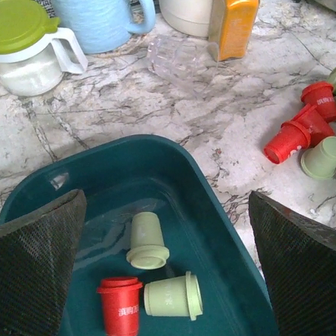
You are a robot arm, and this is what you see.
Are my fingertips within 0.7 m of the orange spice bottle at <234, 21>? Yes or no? Yes
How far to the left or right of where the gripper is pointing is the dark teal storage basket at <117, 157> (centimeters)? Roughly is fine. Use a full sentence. Compared with the fingertips, the dark teal storage basket at <117, 157> sits off to the side by 4 cm left.
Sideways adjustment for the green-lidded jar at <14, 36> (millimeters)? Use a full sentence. The side-to-side move that centers the gripper on the green-lidded jar at <14, 36> is 153 mm left.
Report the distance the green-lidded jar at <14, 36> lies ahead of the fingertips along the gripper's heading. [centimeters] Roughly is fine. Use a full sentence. The axial distance from the jaws to the green-lidded jar at <14, 36> is 21 cm.
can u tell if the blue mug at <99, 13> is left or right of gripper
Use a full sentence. In the photo, the blue mug at <99, 13> is found to the left of the gripper.
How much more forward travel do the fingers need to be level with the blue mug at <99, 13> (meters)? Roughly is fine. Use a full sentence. Projected onto the approach axis, the distance from the fingertips to the blue mug at <99, 13> comes to 0.27 m.
